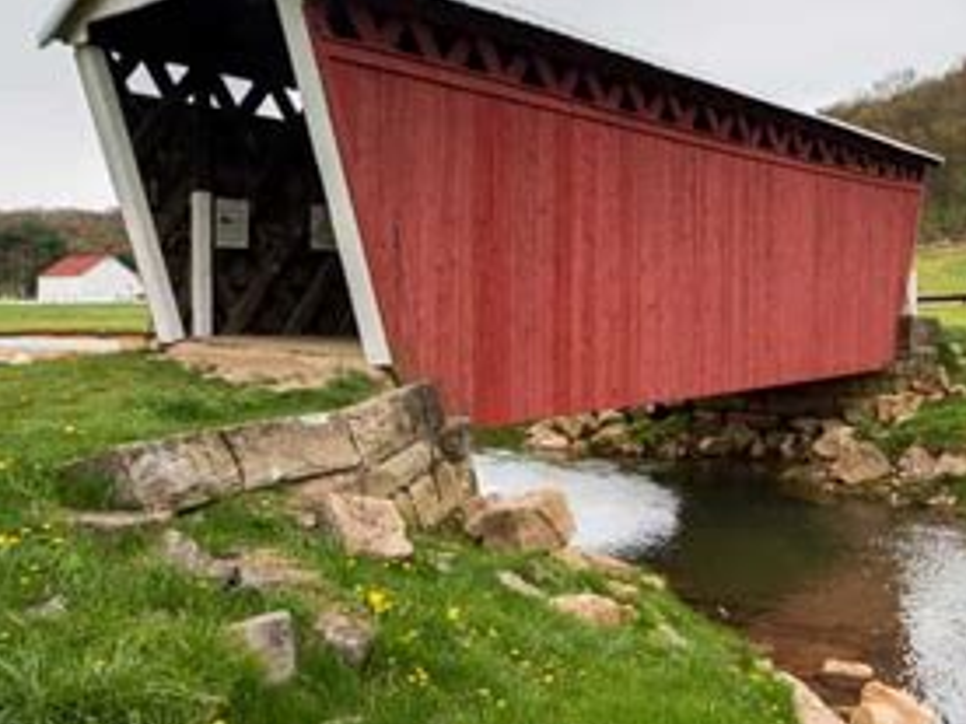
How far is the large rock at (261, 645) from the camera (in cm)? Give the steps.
Endpoints: (272, 611), (272, 684)
Real size ~ 28.1 cm
Size in pixels = 684 - 611 = 73 px
Focal length ~ 1010 px
Distance from the camera = focal length * real size / size in pixels = 1010 * 28.1 / 73 = 388.8 cm
